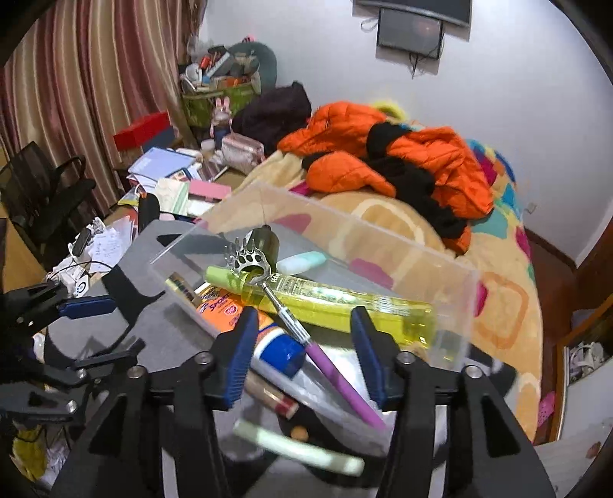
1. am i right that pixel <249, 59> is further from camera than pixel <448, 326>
Yes
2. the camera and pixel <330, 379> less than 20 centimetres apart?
Yes
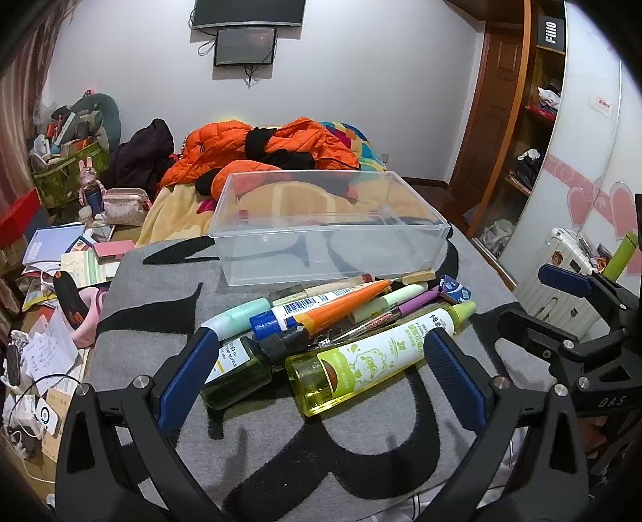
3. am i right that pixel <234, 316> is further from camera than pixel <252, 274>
No
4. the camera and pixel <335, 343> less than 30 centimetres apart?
Yes
